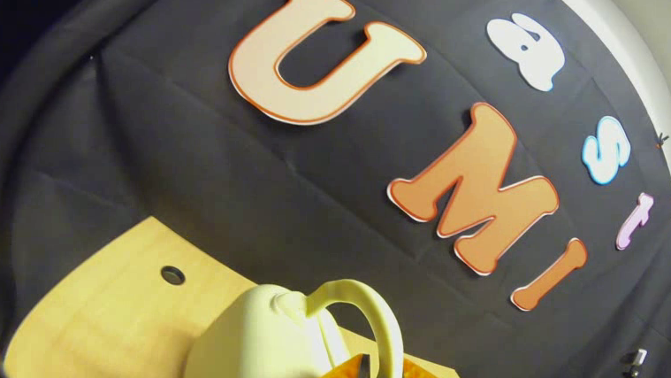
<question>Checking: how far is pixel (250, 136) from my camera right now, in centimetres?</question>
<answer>Roughly 54.1 centimeters.</answer>
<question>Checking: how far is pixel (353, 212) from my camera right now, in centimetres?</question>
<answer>Roughly 57.7 centimeters.</answer>
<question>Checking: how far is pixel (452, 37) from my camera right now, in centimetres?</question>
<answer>Roughly 47.9 centimeters.</answer>
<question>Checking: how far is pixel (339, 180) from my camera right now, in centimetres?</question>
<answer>Roughly 56.5 centimeters.</answer>
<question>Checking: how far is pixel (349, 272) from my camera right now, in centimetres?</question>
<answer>Roughly 61.1 centimeters.</answer>
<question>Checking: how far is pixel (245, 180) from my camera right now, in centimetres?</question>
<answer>Roughly 57.0 centimeters.</answer>
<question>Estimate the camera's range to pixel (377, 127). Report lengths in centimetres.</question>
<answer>It's about 53.5 centimeters away.</answer>
